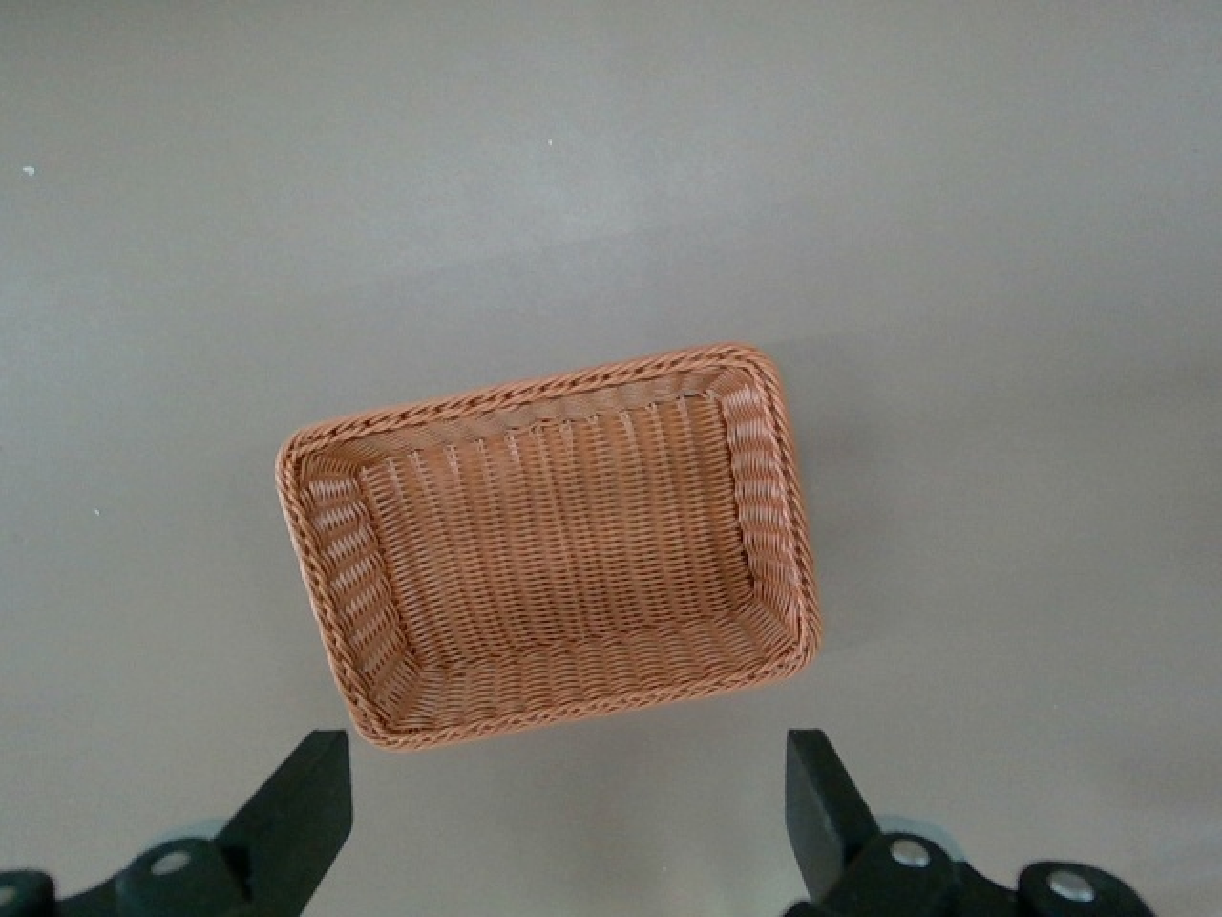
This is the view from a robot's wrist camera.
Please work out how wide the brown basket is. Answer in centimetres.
About 24.1 centimeters, judging by the image.
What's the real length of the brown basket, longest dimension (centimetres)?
It comes to about 34.1 centimeters.
